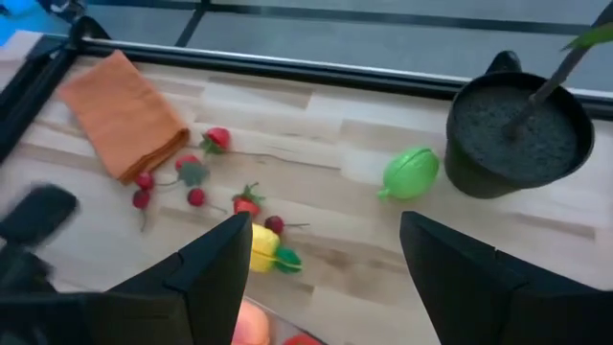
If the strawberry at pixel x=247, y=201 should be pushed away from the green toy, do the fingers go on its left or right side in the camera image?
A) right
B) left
A)
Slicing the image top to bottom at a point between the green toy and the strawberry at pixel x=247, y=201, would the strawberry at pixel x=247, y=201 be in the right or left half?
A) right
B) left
B)
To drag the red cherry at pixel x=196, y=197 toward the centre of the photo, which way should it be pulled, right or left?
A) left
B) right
B)
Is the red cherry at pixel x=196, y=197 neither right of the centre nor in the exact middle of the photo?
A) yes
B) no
A)
